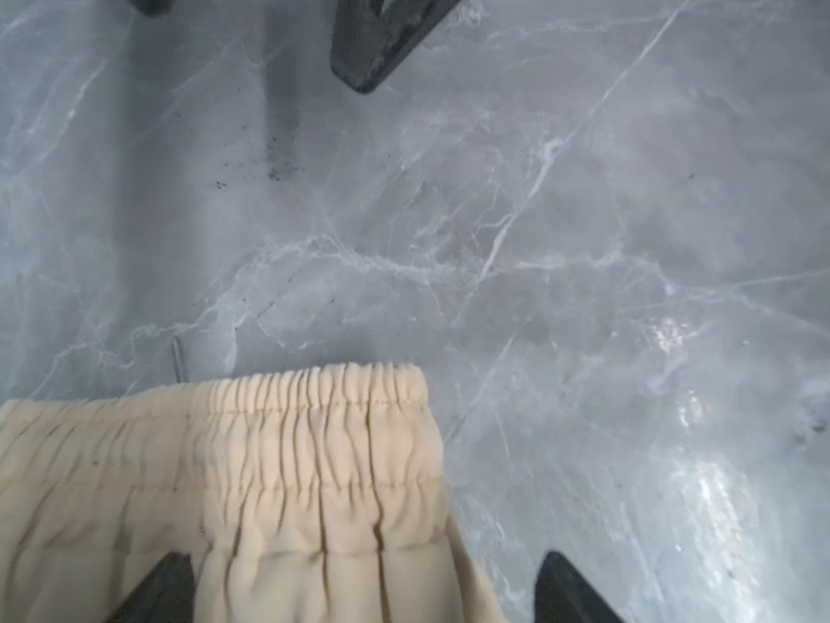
The gathered waistband @ <314, 404> closer than 10 cm to the fingertips? Reply YES or NO. YES
